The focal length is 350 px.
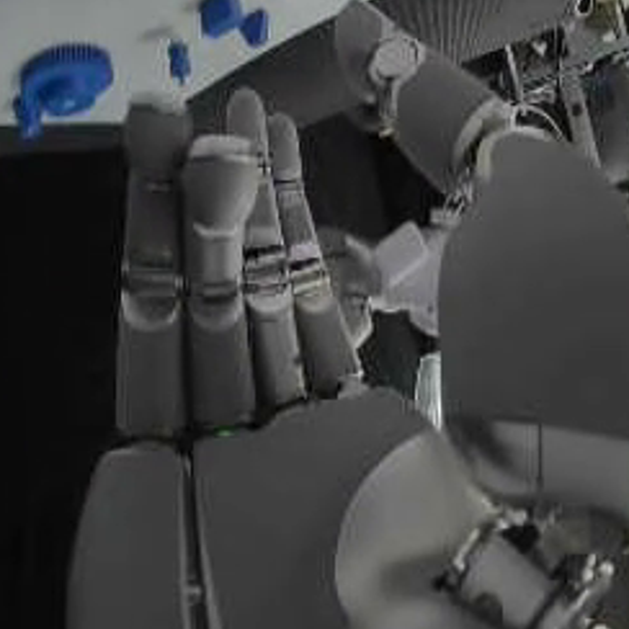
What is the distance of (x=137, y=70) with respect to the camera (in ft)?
0.684

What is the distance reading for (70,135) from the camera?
10.78 inches

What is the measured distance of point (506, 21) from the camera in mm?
350

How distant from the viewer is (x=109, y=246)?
1.259 ft

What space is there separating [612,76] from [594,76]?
8.6cm

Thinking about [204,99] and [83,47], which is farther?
[204,99]

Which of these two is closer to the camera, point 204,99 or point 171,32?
point 171,32

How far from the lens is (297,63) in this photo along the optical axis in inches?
12.50

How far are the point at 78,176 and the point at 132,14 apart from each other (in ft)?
0.821

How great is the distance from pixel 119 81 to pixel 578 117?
50.43 inches

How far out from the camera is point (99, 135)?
30.4 cm

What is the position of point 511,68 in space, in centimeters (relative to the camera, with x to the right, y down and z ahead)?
(61.4, -59.1, 83.6)

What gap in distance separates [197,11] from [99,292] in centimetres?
30.5

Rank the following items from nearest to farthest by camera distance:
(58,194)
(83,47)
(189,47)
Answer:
(83,47)
(189,47)
(58,194)

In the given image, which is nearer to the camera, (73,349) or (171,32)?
(171,32)

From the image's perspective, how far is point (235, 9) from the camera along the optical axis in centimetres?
14.9

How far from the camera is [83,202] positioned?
34.3cm

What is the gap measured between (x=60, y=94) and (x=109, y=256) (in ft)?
0.795

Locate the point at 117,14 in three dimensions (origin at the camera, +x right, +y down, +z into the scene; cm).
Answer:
(-11.2, -11.7, 13.9)

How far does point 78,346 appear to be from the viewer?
35.3cm

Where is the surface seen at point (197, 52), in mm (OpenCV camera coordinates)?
(-93, -147, 217)

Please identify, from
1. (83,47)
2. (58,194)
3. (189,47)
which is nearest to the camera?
(83,47)

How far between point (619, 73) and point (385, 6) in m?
1.365
